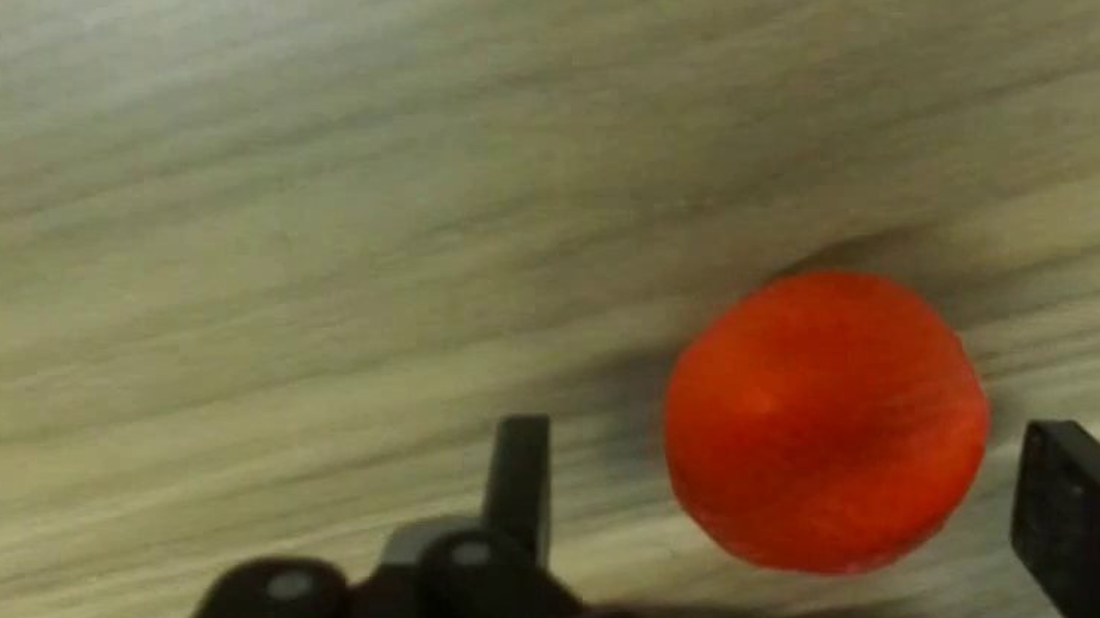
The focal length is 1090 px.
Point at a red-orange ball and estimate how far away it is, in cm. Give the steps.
Position in the image: (827, 421)
Edge pixels: (705, 531), (945, 322)
Apparent span = √((945 − 705)² + (531 − 322)²) = 318 px
Physical span ≈ 4.3 cm
Distance from the camera = focal length × physical span ÷ apparent span = 1090 × 4.3 ÷ 318 = 14.7 cm
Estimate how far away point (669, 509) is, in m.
0.194
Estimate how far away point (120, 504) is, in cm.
20.4
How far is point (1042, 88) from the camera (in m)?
0.158
